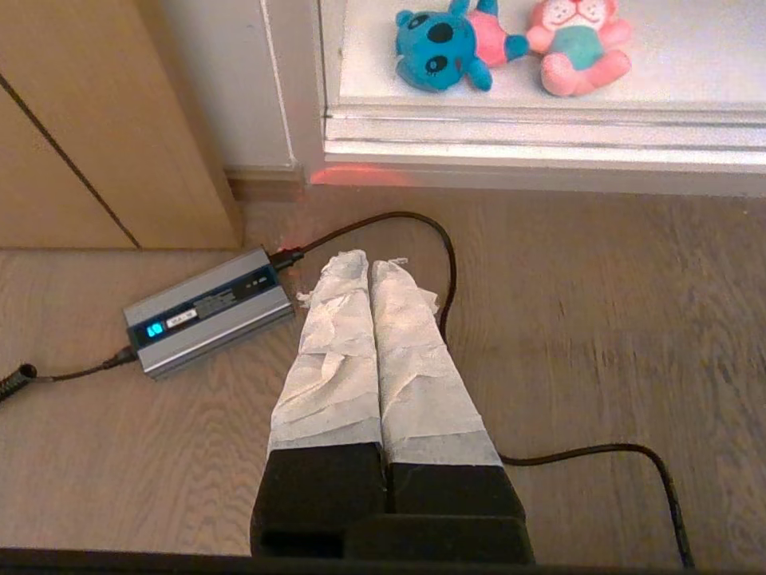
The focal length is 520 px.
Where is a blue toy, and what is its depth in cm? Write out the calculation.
Location: (452, 42)
Edge pixels: (396, 46), (527, 44)
Size in the image = sqrt((527 - 396)^2 + (46 - 44)^2) = 131 px
True size: about 19.9 cm
Distance from the camera = focal length * true size / size in the image = 520 * 19.9 / 131 = 79.0 cm
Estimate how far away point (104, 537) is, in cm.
69.8
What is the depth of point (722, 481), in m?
0.671
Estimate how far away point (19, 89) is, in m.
0.509
